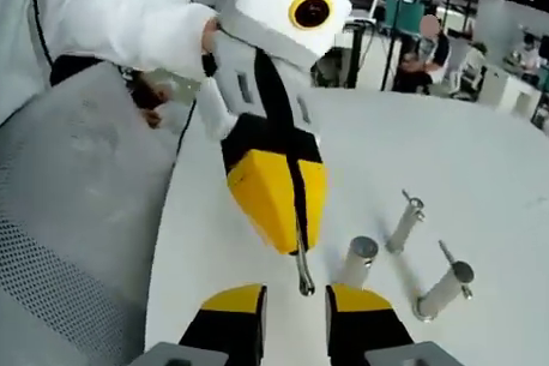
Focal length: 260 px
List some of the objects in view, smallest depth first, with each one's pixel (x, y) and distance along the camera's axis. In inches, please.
- silver metal cylinder: [456, 281], 5.2 in
- silver metal cylinder: [362, 252], 6.0 in

